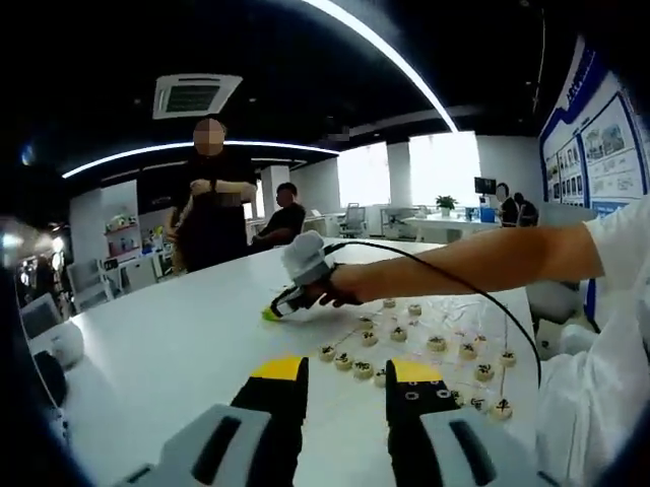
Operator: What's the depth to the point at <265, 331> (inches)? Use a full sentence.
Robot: The camera sees the point at <265, 331> at a depth of 14.4 in.
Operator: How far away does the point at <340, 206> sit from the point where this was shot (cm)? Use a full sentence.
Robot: The distance between the lens and the point at <340, 206> is 597.4 cm.
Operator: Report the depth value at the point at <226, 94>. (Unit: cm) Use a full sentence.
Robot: Measured from the camera, the point at <226, 94> is 160.8 cm away.
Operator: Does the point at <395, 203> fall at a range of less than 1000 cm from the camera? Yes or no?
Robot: Yes.
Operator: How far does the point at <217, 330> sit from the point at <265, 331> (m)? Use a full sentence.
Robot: The distance separating the point at <265, 331> and the point at <217, 330> is roughly 0.111 m.
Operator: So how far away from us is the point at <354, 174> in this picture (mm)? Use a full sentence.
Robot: The point at <354, 174> is at a depth of 5530 mm.
